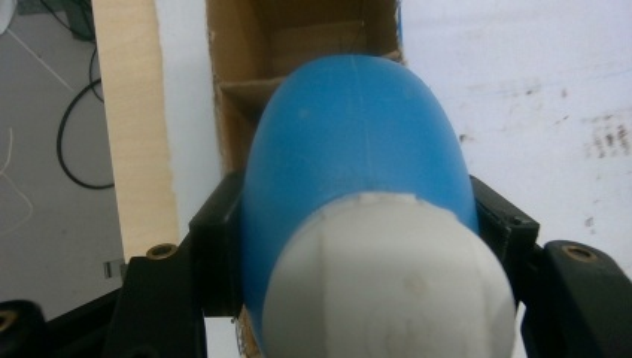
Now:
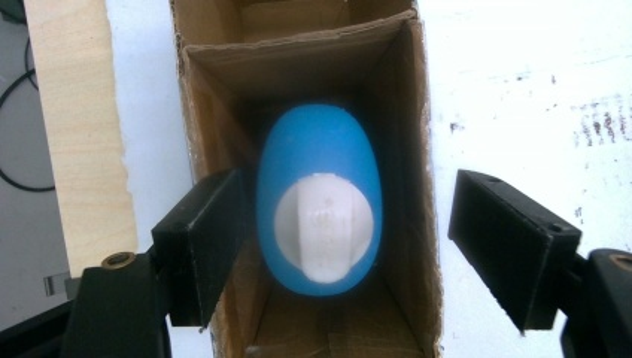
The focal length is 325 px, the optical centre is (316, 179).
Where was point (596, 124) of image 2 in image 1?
[609, 136]
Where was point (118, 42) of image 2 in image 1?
[167, 65]
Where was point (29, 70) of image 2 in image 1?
[92, 82]
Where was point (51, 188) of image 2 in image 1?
[108, 186]
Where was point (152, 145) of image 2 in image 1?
[193, 152]
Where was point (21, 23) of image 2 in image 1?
[87, 40]
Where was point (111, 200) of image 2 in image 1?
[158, 199]
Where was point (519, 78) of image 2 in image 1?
[529, 92]
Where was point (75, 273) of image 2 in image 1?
[128, 260]
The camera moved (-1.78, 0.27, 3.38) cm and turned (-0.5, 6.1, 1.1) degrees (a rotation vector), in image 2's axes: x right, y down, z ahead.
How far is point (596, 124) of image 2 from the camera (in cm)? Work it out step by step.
Match in image 1: (609, 136)
Lens distortion: small
Without the rotation = (609, 136) rotated by (0.5, -6.1, -1.1) degrees = (551, 132)
Parallax in x = 551 − 596 = -45 px
Pixels from centre = 551 − 316 = 235 px
Depth = (focal length × move right − pixels from centre × move ahead) ÷ parallax = (325 × (-1.78) − 235 × 3.38) ÷ (-45) = (-578.5 − 794.3) ÷ (-45) = -1372.8 ÷ (-45) = 30.5 cm
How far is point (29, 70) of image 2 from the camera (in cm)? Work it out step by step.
Match in image 1: (92, 82)
Lens distortion: small
Without the rotation = (92, 82) rotated by (0.5, -6.1, -1.1) degrees = (34, 75)
Parallax in x = 34 − 29 = 5 px, too small to triangulate
Estimated depth ≈ 95.6 cm
